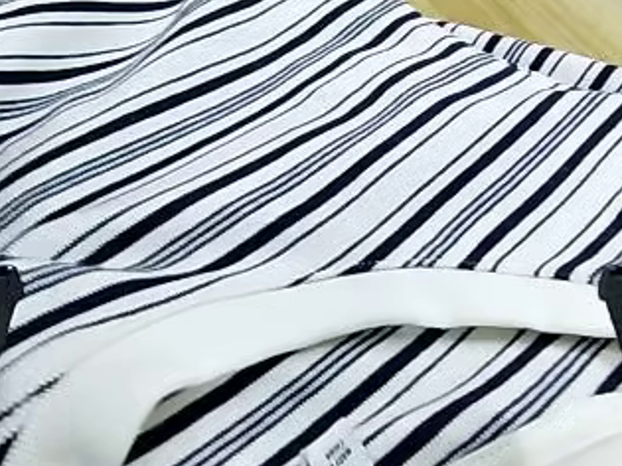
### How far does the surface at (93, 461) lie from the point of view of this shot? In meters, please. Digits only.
0.103

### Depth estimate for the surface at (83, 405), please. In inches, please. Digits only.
4.2

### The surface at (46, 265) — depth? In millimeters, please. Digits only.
132

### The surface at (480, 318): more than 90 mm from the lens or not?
yes

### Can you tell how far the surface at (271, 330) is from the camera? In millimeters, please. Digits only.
125

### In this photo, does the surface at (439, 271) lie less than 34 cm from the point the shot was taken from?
yes

